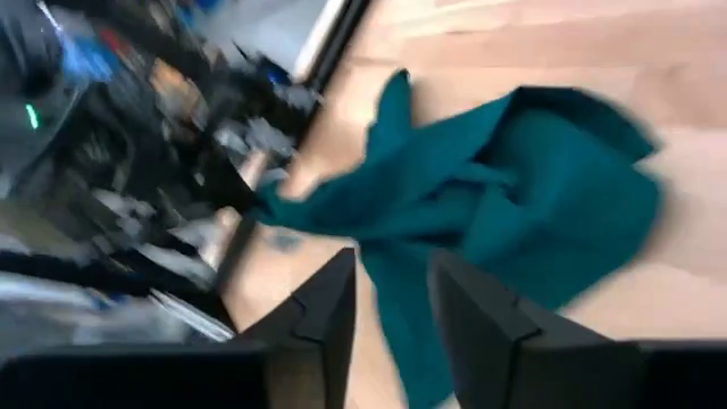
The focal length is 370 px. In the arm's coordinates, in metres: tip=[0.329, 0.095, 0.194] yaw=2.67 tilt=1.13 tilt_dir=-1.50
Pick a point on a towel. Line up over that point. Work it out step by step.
Towel: pixel (499, 216)
Where the gripper would land: (623, 343)
Offset right in the picture ≈ -0.057 m
Offset up in the picture ≈ 0.107 m
Picture right, in the arm's axes = (cos(yaw), sin(yaw)) = (cos(2.67), sin(2.67)) = (-0.891, 0.454)
Picture up, in the arm's axes = (-sin(yaw), cos(yaw)) = (-0.454, -0.891)
Move = offset right · picture right + offset up · picture up = -0.057 · (-0.891, 0.454) + 0.107 · (-0.454, -0.891) = (0.002, -0.121) m
Target = tip + move = (0.329, 0.095) + (0.002, -0.121) = (0.331, -0.026) m
Length of the move = √(0.002² + (-0.121)²) = 0.121 m
Lined up to begin with (within 0.02 m)? 0.121 ≥ 0.02, so no
